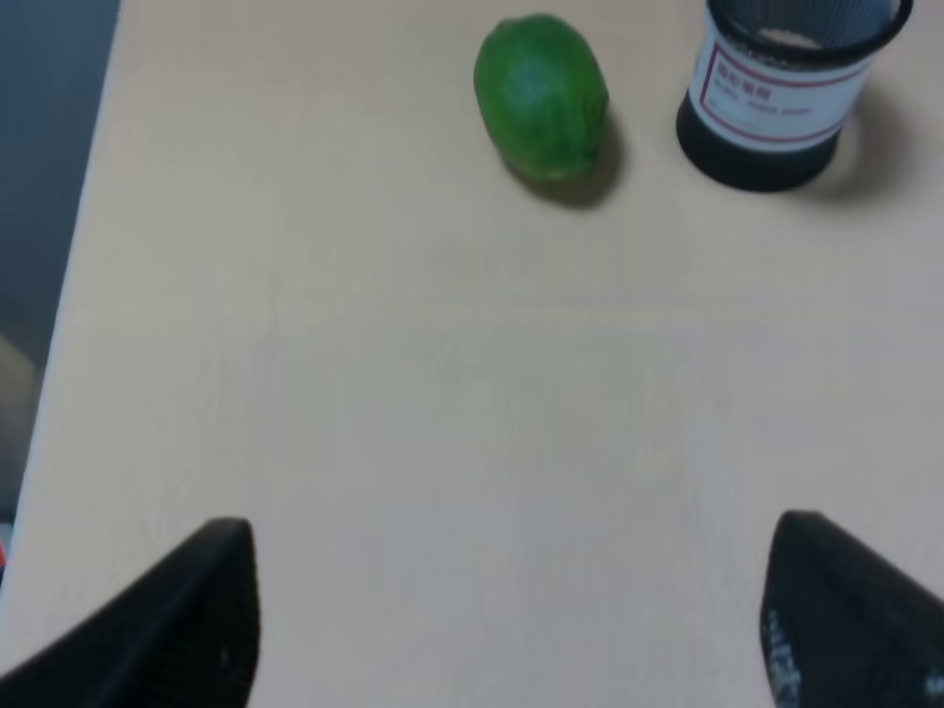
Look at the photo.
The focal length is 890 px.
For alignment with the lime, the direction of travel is right.
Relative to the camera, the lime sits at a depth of 38.4 centimeters.
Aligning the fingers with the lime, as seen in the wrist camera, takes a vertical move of 2.9 centimeters up.
